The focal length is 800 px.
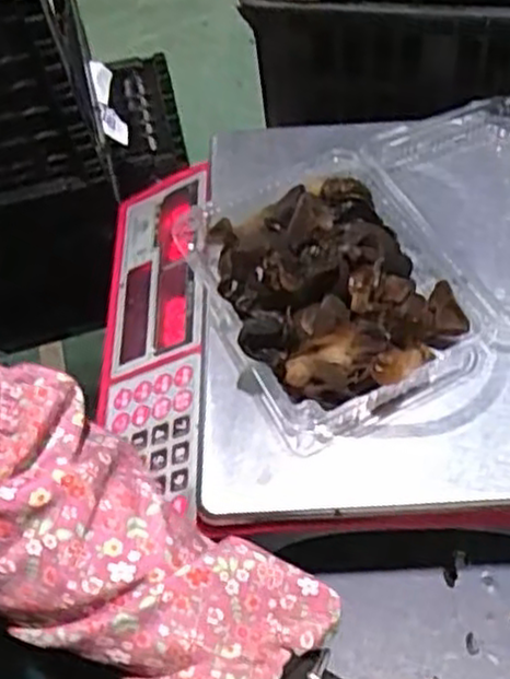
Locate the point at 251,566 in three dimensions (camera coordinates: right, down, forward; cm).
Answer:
(-0.2, 11.1, 38.8)

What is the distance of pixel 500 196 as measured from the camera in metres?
0.534

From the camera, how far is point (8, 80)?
2.154ft

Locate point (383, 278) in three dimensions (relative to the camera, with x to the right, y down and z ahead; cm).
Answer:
(7.6, -3.6, 46.5)

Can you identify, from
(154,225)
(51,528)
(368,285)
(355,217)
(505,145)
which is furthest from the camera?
(154,225)

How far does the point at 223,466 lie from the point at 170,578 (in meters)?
0.092

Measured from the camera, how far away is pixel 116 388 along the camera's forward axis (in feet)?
1.826

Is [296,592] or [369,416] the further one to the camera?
[369,416]

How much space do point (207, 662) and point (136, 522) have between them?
0.237 ft

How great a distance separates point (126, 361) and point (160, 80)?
24.88 inches

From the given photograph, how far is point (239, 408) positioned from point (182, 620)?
0.437ft

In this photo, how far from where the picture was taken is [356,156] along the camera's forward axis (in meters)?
0.524

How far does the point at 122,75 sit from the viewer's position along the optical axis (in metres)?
1.120

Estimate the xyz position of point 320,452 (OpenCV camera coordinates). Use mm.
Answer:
(37, 63, 442)

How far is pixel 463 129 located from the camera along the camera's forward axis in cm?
56.0

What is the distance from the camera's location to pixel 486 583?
497 millimetres

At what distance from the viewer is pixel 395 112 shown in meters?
0.594

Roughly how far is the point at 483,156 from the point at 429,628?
0.321 metres

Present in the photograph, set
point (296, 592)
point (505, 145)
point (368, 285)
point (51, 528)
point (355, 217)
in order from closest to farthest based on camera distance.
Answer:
point (51, 528) < point (296, 592) < point (368, 285) < point (355, 217) < point (505, 145)

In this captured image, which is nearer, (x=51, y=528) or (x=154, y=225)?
(x=51, y=528)

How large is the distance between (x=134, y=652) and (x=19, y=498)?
94 mm

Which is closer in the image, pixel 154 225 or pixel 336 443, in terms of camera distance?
pixel 336 443

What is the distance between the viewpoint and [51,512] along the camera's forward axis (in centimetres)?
35.5
